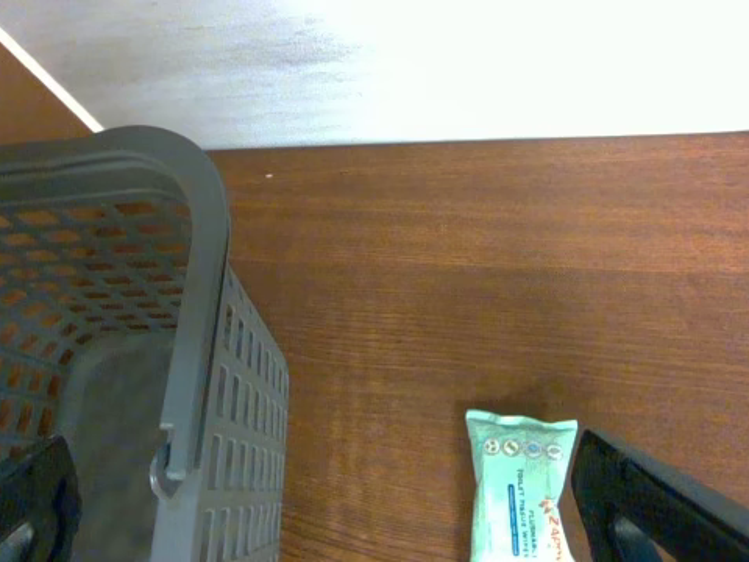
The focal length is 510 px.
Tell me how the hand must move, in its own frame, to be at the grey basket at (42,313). Shift 262 mm left, 156 mm down and 330 mm forward.
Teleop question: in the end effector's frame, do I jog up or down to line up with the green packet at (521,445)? Go down.
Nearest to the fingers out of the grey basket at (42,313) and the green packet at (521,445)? The green packet is nearer.
